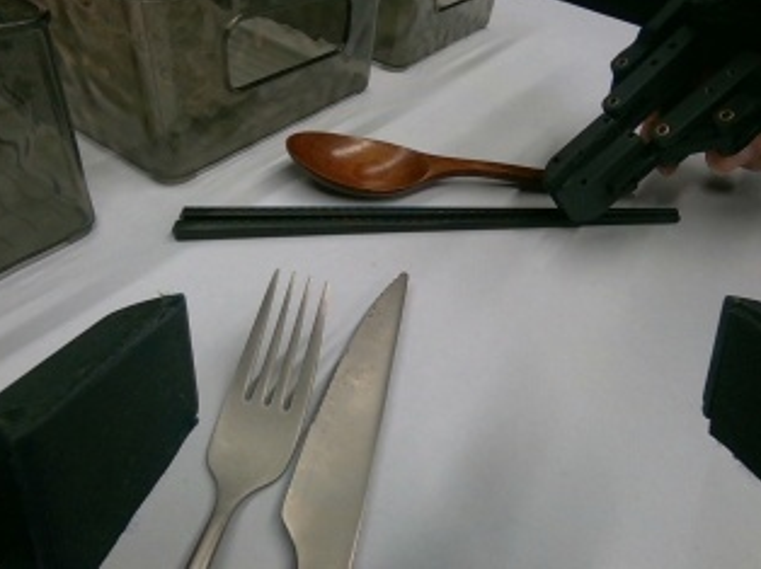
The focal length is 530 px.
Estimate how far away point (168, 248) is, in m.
0.198
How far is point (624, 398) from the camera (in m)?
0.185
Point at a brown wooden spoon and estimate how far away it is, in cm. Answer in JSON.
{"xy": [369, 168], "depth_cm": 23.5}
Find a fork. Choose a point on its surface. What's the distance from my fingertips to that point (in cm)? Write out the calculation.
Where the fingertips would meet: pixel (447, 313), depth ≈ 11.4 cm
Fork: pixel (253, 439), depth ≈ 14.9 cm
Ahead = object depth - fingertip depth = 14.9 - 11.4 = 3.5 cm
Right of the fingertips ≈ -5.2 cm
Down from the fingertips ≈ 3.8 cm
Straight-line distance = √(ahead² + right² + down²) = √(3.5² + (-5.2)² + 3.8²) = 7.3 cm
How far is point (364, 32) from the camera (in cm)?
28.4
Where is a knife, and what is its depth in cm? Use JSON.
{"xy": [321, 512], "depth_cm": 13.7}
